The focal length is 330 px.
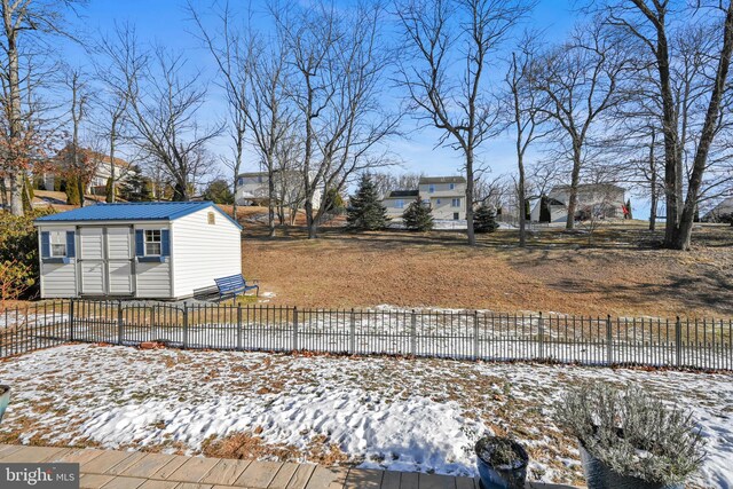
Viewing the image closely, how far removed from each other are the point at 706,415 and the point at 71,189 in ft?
180

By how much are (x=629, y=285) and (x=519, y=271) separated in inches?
195

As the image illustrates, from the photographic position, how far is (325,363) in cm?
759

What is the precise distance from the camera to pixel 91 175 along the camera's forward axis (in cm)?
2198

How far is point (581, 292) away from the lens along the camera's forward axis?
1570 cm

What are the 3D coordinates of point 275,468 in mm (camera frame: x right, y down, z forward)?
(-1029, 2537, 3744)

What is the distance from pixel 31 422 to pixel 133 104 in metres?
29.0

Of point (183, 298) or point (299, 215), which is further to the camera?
point (299, 215)

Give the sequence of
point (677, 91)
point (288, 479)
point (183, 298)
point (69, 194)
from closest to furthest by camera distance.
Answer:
point (288, 479) → point (183, 298) → point (677, 91) → point (69, 194)

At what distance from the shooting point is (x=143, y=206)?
15.1 metres

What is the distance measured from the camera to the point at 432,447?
4156 millimetres

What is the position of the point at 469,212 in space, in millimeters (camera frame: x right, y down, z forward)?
(7716, -2414, 24938)

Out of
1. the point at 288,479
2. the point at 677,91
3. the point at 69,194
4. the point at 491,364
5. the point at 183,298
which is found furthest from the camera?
the point at 69,194

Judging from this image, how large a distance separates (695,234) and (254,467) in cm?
3339

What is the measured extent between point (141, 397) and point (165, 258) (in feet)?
31.3

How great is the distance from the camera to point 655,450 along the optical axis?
122 inches

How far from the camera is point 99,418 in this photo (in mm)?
4746

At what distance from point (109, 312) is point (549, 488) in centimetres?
1423

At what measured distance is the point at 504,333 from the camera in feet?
33.4

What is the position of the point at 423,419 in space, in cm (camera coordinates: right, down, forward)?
(82, 254, 479)

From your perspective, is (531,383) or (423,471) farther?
(531,383)

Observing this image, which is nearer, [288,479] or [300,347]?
[288,479]

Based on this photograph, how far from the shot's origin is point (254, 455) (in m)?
4.01
